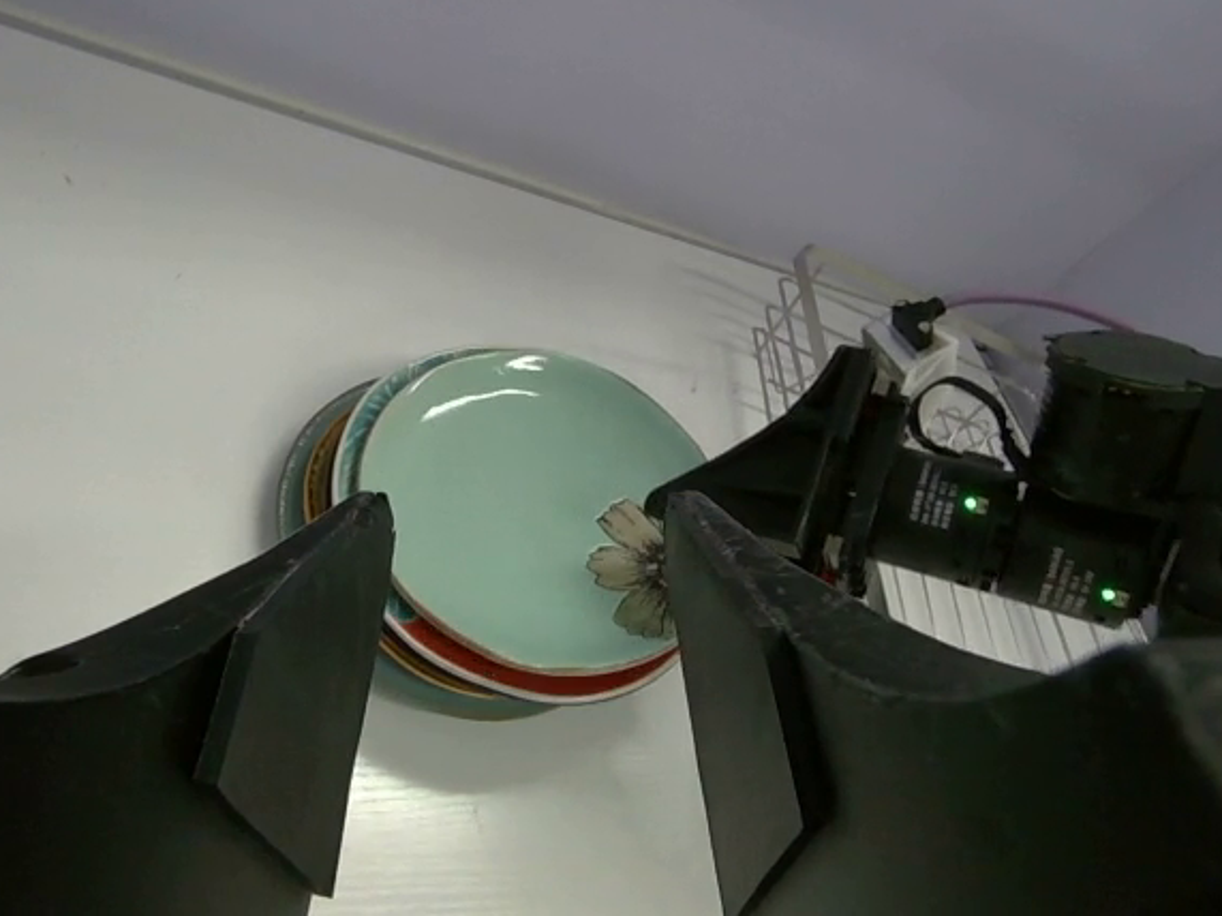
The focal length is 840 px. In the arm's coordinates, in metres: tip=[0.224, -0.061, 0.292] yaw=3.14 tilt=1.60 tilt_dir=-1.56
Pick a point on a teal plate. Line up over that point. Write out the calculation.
Teal plate: at (501, 450)
Where the gripper would land: (247, 854)
Offset right in the image ≈ 0.083 m
Offset up in the image ≈ 0.203 m
Image right, in the arm's axes = (cos(yaw), sin(yaw)) = (cos(3.14), sin(3.14)) = (-1.000, 0.002)
Image up, in the arm's axes = (-sin(yaw), cos(yaw)) = (-0.002, -1.000)
Move = offset right × image right + offset up × image up = 0.083 × (-1.000, 0.002) + 0.203 × (-0.002, -1.000) = (-0.083, -0.203) m
Goal = tip + move = (0.224, -0.061) + (-0.083, -0.203) = (0.141, -0.264) m
Length of the move = √((-0.083)² + (-0.203)²) = 0.219 m
Lined up already (within 0.02 m)? 0.219 ≥ 0.02, so no
